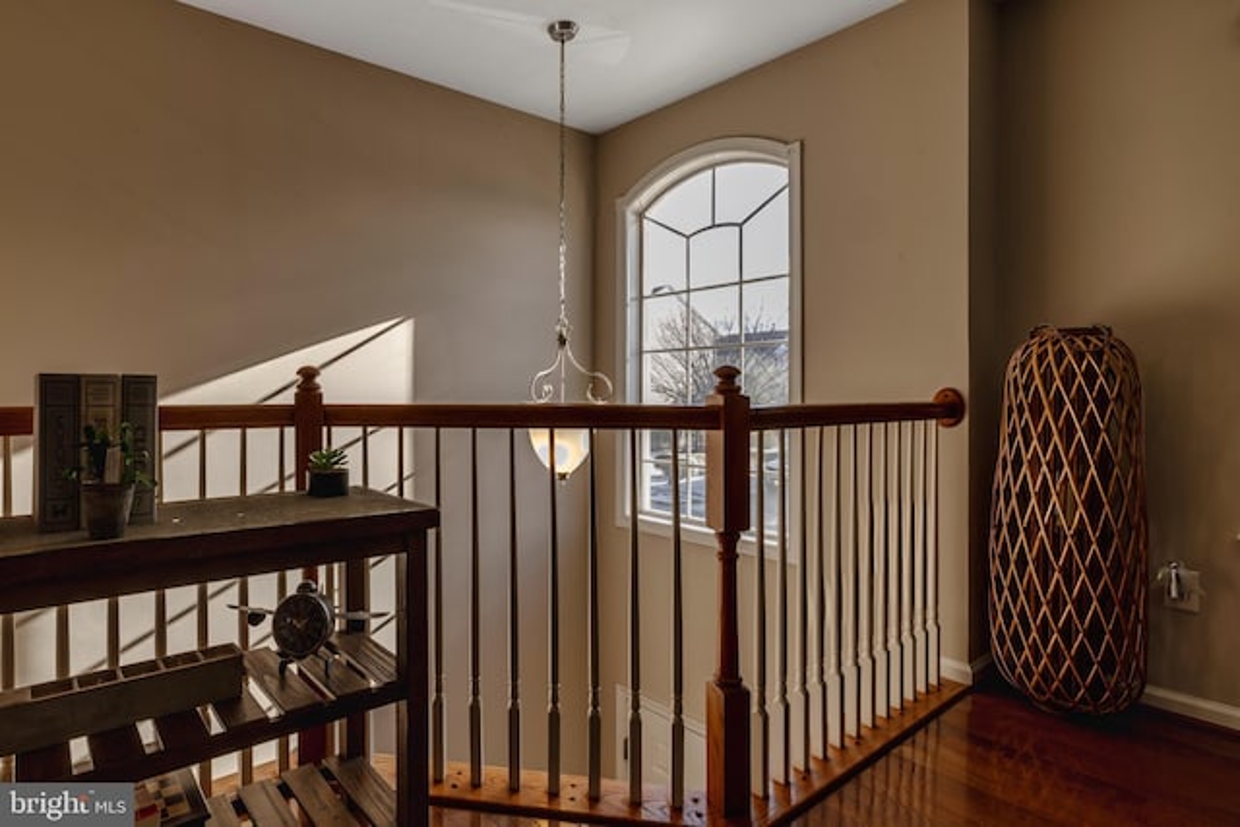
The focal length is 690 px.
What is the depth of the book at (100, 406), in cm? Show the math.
Opposite edges: (111, 374), (111, 438)
Real size ≈ 11.1 cm
Size in the image = 438 − 374 = 64 px
Depth = focal length × real size ÷ size in the image = 690 × 11.1 ÷ 64 = 119.7 cm
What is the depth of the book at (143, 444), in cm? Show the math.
Opposite edges: (138, 374), (143, 523)
Real size ≈ 27.0 cm
Size in the image = √((143 − 138)² + (523 − 374)²) = 149 px
Depth = focal length × real size ÷ size in the image = 690 × 27.0 ÷ 149 = 125.0 cm
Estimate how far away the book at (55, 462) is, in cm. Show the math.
Opposite edges: (58, 373), (57, 531)
Real size ≈ 26.7 cm
Size in the image = √((58 − 57)² + (531 − 373)²) = 158 px
Depth = focal length × real size ÷ size in the image = 690 × 26.7 ÷ 158 = 116.6 cm
